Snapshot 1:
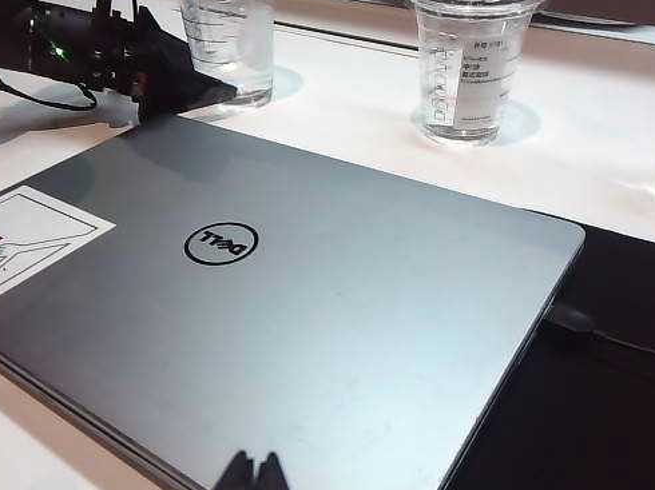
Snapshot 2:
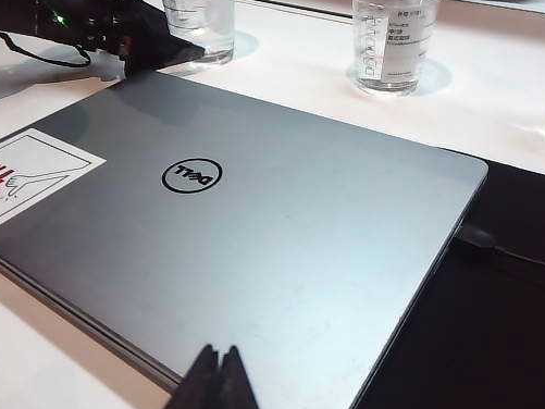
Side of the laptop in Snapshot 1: left.
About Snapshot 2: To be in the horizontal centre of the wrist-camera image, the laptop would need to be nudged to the right.
